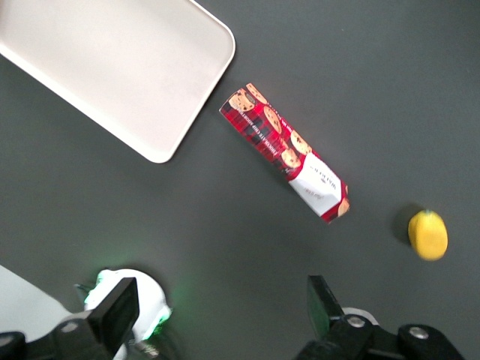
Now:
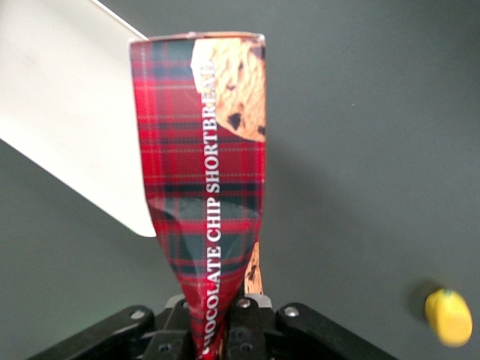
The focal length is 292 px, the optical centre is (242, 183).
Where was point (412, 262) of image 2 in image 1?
[396, 187]
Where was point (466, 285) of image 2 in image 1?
[443, 206]
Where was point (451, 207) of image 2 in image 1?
[429, 135]
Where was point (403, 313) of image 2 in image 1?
[389, 234]
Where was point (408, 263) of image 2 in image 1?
[392, 188]
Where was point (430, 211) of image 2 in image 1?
[410, 139]
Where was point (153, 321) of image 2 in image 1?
on the gripper
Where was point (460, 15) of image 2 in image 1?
out of view
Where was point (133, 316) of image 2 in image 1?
on the gripper
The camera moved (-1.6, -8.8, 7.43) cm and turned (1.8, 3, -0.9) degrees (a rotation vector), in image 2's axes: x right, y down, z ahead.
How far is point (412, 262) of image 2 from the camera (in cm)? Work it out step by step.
In image 1: (396, 187)
Lens distortion: small
Corrected for the turn = (396, 187) rotated by (-1.8, -3, 0.9) degrees = (377, 198)
Parallax in y = 198 - 262 = -64 px
Pixels from centre = 198 - 183 = 15 px
Depth = (focal length × move down - pixels from centre × move ahead) / parallax = (292 × (-8.8) - 15 × 7.43) / (-64) = (-2569.6 - 111.45) / (-64) = -2681.05 / (-64) = 41.9 cm
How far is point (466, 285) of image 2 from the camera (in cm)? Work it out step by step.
In image 1: (443, 206)
Lens distortion: small
Corrected for the turn = (443, 206) rotated by (-1.8, -3, 0.9) degrees = (421, 217)
Parallax in y = 217 - 285 = -68 px
Pixels from centre = 217 - 183 = 34 px
Depth = (focal length × move down - pixels from centre × move ahead) / parallax = (292 × (-8.8) - 34 × 7.43) / (-68) = (-2569.6 - 252.62) / (-68) = -2822.22 / (-68) = 41.5 cm
